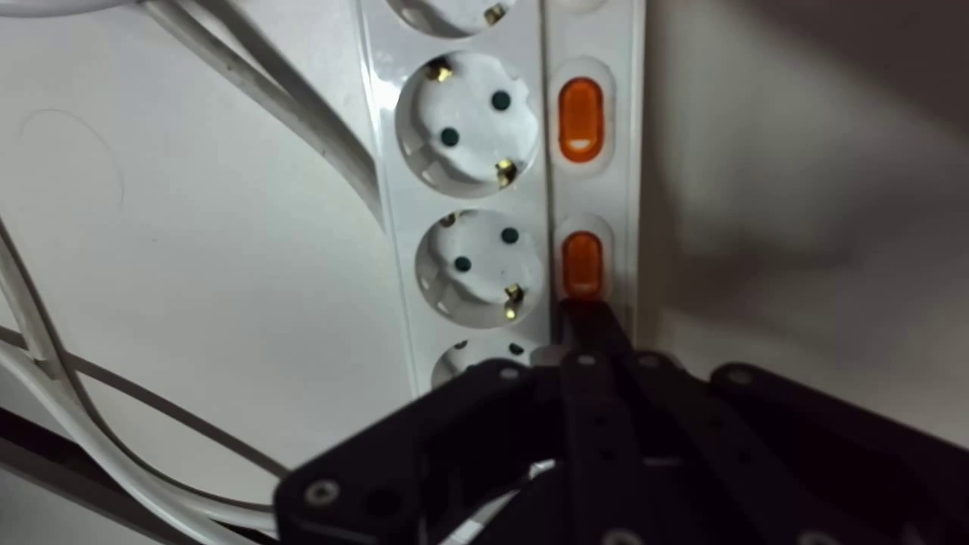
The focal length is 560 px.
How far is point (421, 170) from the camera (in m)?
0.16
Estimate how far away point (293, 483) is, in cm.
8.8
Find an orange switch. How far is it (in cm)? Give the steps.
Pixel: (583, 264)
Opposite edges: (581, 231), (583, 299)
Span in pixels = sqrt((583 - 581)^2 + (299 - 231)^2) = 68 px
True span: about 2.1 cm
Depth = focal length * true span / span in pixels = 560 * 2.1 / 68 = 17.3 cm
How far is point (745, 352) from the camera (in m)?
0.21
